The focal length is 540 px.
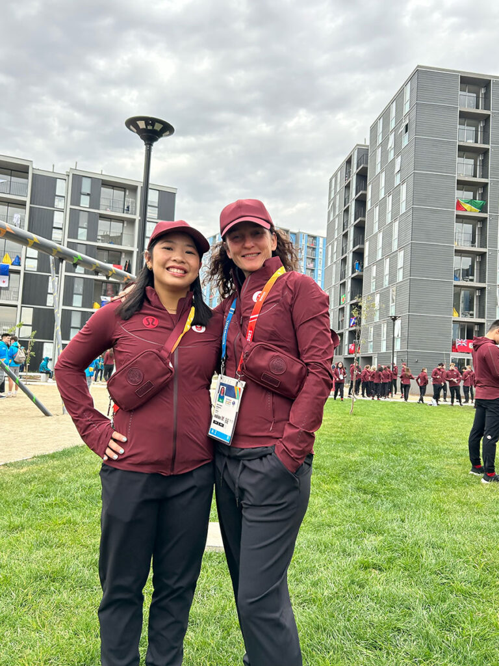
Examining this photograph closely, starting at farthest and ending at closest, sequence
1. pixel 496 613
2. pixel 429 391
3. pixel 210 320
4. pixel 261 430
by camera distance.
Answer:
pixel 429 391
pixel 496 613
pixel 210 320
pixel 261 430

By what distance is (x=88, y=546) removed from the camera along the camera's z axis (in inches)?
171

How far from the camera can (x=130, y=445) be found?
95.1 inches

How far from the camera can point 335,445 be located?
10.3 meters

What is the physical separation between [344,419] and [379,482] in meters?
8.39

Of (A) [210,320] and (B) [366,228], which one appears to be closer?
(A) [210,320]

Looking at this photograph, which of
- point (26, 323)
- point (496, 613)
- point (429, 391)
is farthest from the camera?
point (26, 323)

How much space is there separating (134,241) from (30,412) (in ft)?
145

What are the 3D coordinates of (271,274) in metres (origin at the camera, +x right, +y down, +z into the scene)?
(0.10, -0.28, 2.56)

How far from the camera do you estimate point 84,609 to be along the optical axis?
3309mm

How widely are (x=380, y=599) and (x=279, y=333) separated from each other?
2236mm

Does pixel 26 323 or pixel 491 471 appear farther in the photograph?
pixel 26 323

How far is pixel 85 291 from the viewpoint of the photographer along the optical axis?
53.0 metres

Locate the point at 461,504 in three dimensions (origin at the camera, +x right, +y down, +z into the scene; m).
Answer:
(2.43, 1.97, 6.19)

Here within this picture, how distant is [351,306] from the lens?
56656 mm

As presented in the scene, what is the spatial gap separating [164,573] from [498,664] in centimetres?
185

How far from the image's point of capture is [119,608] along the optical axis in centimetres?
238

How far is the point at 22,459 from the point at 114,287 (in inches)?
1902

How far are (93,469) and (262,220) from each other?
566cm

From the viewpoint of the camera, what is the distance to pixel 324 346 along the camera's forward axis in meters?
2.29

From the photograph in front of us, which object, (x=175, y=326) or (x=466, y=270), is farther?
(x=466, y=270)

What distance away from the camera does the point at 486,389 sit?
7684 mm

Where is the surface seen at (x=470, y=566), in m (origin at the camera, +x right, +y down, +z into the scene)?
(1.69, 1.79, 4.13)
